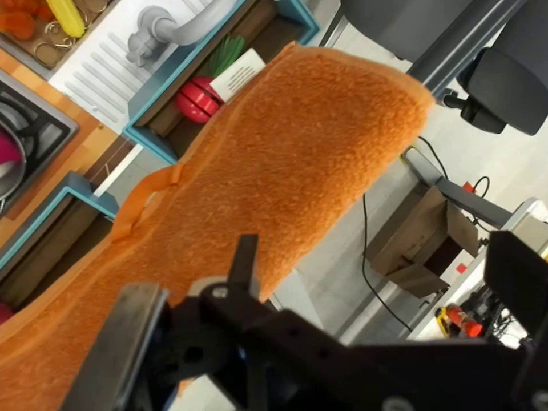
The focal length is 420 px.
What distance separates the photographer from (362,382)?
7.7cm

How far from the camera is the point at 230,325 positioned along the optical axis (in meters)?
0.113

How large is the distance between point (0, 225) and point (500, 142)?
5.699 ft

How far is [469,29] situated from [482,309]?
95.8 cm

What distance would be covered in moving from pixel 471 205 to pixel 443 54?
52.03 inches

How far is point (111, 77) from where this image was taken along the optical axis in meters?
0.598

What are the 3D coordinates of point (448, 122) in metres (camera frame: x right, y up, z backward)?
(0.663, 0.316, -1.546)

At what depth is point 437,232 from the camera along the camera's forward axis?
5.190 feet

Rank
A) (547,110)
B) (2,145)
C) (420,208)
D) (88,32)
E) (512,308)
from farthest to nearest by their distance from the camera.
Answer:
(420,208) → (547,110) → (88,32) → (2,145) → (512,308)

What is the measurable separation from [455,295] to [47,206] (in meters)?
0.937

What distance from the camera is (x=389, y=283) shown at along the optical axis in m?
1.768

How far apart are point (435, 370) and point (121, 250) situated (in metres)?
0.255

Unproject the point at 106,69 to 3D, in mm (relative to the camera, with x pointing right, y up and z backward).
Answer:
(-227, 185, -592)

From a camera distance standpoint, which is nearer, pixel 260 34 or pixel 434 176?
pixel 260 34

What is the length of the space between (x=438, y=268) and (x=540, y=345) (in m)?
1.652

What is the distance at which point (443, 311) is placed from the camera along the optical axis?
3.417 feet

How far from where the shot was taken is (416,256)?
1.606m

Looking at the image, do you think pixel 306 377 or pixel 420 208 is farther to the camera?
pixel 420 208

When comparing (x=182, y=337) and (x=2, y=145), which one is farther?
(x=2, y=145)

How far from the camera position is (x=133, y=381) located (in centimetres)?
8.8

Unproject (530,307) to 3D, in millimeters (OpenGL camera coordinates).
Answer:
(80, -32, -126)

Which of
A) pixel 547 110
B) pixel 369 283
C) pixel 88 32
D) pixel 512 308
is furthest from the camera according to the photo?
pixel 369 283

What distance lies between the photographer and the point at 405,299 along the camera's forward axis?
5.995ft
